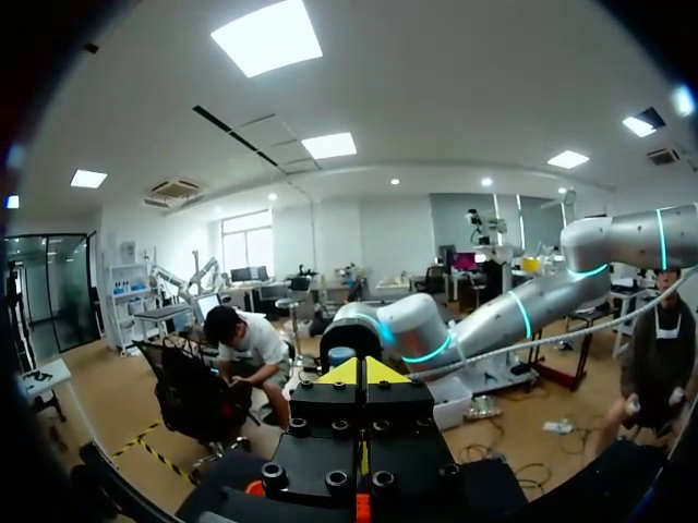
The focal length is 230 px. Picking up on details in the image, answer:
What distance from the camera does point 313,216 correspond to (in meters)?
4.894

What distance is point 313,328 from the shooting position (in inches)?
95.02

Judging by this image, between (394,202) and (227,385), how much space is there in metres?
4.743

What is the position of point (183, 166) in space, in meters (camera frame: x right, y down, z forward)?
(-2.294, -1.391, 2.116)

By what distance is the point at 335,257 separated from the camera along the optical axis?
492.0 cm

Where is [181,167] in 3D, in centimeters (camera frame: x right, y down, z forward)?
(-234.5, -139.0, 212.4)

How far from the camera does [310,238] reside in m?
4.931

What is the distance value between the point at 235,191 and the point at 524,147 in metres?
4.601

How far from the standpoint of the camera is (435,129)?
221.2 centimetres

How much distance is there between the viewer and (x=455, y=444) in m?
1.108

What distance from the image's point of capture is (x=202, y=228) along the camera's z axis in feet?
15.917

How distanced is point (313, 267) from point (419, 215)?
8.527 feet

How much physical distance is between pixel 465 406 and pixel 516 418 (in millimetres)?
489

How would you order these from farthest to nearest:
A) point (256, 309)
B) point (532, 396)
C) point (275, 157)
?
point (256, 309)
point (275, 157)
point (532, 396)

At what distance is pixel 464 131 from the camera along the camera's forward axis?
217.9cm

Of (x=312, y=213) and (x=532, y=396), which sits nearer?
(x=532, y=396)

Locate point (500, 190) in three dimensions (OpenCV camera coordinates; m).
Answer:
(3.152, -1.871, 4.303)

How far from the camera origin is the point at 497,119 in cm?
177.3

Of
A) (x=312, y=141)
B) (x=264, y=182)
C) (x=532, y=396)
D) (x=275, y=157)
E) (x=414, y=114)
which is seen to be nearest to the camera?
(x=532, y=396)

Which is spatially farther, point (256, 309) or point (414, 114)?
point (256, 309)

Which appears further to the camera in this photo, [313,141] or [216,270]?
[216,270]

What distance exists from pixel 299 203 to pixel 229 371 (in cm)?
420.4

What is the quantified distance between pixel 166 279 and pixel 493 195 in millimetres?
6372
